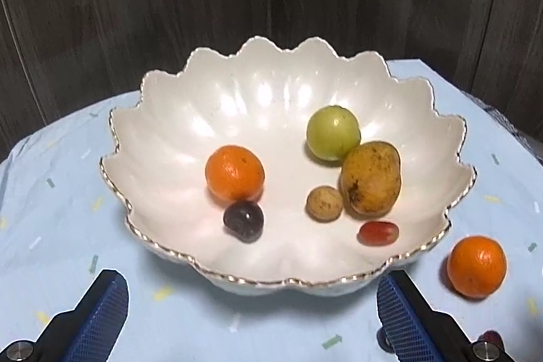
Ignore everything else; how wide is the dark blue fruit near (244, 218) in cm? 2.9 cm.
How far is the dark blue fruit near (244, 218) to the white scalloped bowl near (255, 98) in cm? 15.7 cm.
